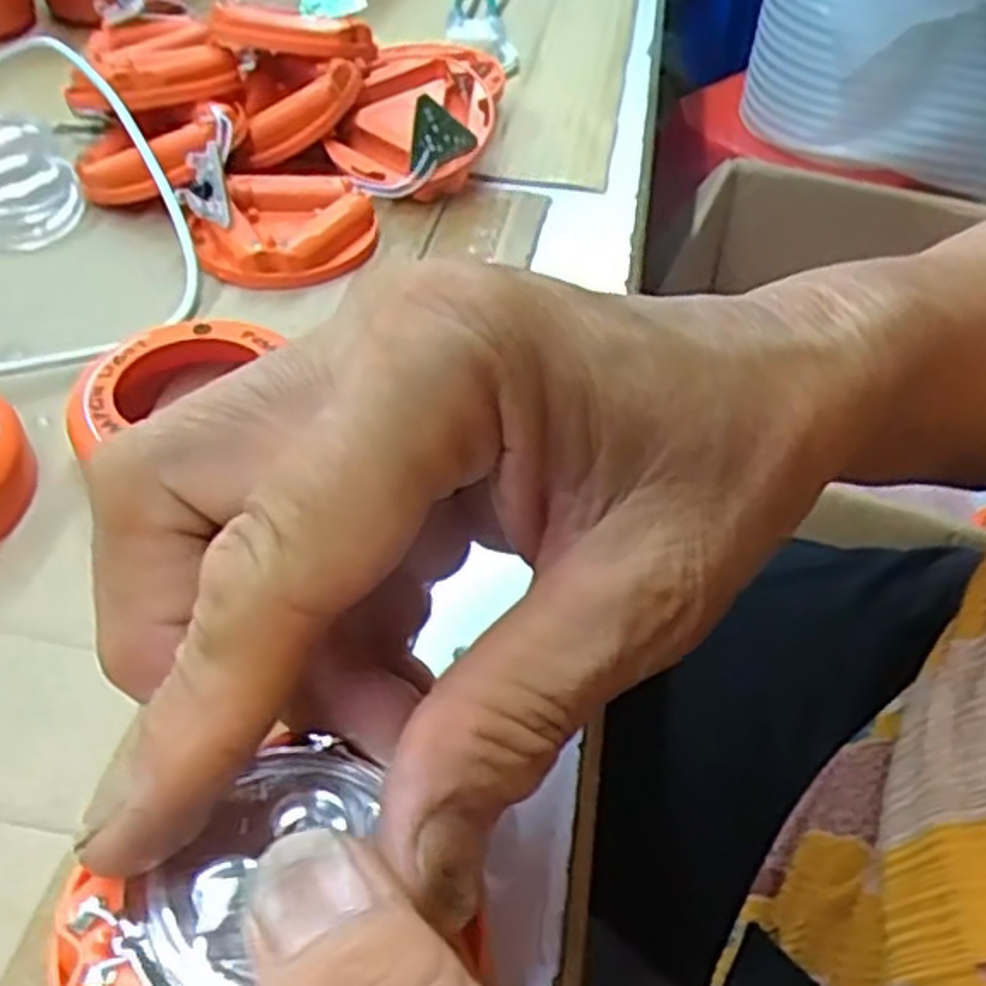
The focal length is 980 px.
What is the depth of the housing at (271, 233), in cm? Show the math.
Opposite edges: (190, 231), (379, 231)
Real span ≈ 6.5 cm
Apparent span = 379 - 190 = 189 px
Depth = focal length * real span / apparent span = 980 * 6.5 / 189 = 33.7 cm
